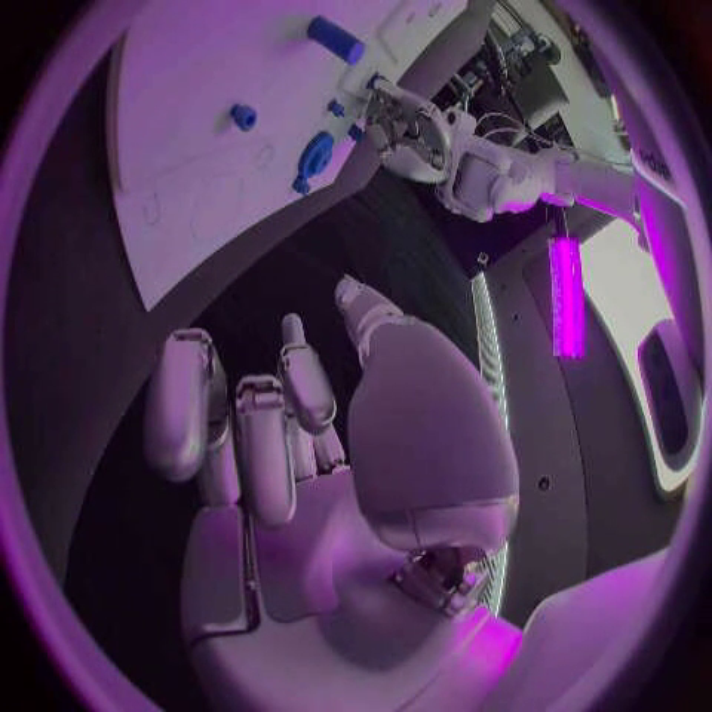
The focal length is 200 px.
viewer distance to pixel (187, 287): 0.183m.
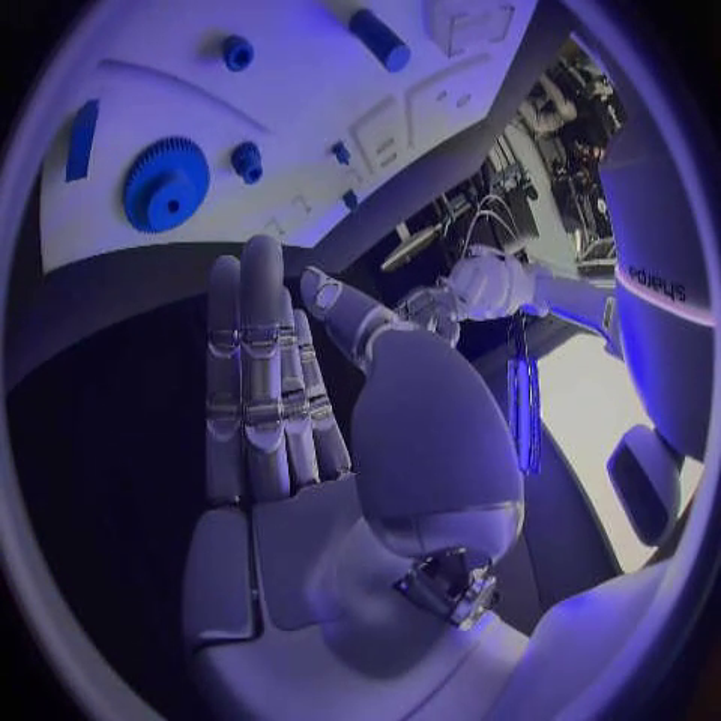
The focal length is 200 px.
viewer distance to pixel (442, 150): 0.280m.
